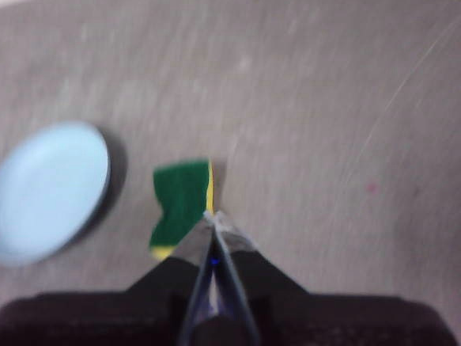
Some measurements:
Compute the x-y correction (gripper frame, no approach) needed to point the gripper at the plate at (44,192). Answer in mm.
Left by 229 millimetres / down by 151 millimetres.
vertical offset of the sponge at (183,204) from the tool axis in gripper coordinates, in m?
Down by 0.109 metres.
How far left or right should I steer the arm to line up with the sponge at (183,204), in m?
Left by 0.032 metres.
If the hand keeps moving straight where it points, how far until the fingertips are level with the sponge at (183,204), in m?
0.209 metres.
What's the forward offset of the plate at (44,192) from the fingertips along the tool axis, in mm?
320 millimetres.
